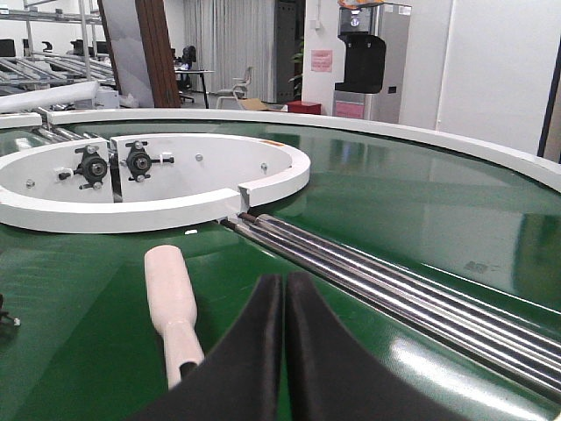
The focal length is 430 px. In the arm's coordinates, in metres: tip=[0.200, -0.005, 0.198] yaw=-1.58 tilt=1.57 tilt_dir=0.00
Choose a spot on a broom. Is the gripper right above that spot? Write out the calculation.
Broom: pixel (172, 303)
Going straight down, the gripper lands: below the image
Offset right in the image ≈ -0.084 m
Offset up in the image ≈ 0.197 m
Image right, in the arm's axes = (cos(yaw), sin(yaw)) = (cos(-1.58), sin(-1.58)) = (-0.009, -1.000)
Image up, in the arm's axes = (-sin(yaw), cos(yaw)) = (1.000, -0.009)
Move = offset right * image right + offset up * image up = -0.084 * (-0.009, -1.000) + 0.197 * (1.000, -0.009) = (0.198, 0.082) m
New position = tip + move = (0.200, -0.005) + (0.198, 0.082) = (0.398, 0.077) m
Length of the move = sqrt(0.198^2 + 0.082^2) = 0.214 m
Lined up (within 0.02 m)? 0.214 >= 0.02, so no
